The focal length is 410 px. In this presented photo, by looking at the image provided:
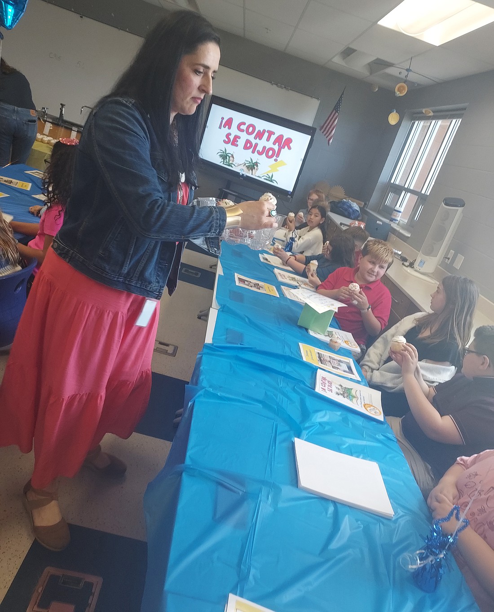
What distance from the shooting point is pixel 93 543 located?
1.35 metres

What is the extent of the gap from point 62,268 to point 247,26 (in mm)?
5220

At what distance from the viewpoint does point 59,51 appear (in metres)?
5.75

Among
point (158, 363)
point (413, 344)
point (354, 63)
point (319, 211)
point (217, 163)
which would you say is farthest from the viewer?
point (217, 163)

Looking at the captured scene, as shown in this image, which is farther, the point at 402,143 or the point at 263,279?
the point at 402,143

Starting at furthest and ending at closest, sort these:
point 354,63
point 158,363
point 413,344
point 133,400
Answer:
point 354,63, point 158,363, point 413,344, point 133,400

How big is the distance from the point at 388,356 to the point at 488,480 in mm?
969

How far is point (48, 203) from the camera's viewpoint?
2012 millimetres

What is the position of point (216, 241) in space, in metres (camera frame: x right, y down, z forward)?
(-0.09, -0.19, 1.21)

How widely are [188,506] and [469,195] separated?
3499mm

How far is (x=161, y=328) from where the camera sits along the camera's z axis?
2.98 meters

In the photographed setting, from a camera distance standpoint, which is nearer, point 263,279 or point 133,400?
point 133,400

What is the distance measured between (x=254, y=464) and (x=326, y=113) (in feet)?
20.0

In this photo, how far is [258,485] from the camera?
97cm

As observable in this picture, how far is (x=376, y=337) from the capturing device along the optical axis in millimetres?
2494

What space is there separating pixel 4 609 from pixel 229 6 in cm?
531

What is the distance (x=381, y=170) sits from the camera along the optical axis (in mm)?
5887

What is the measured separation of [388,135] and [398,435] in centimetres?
544

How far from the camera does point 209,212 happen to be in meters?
1.02

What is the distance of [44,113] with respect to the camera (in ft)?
17.7

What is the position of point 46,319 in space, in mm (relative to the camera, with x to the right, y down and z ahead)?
(-556, 36, 1139)

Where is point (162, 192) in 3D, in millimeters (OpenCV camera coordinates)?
(-217, -292, 1058)

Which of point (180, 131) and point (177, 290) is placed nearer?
point (180, 131)
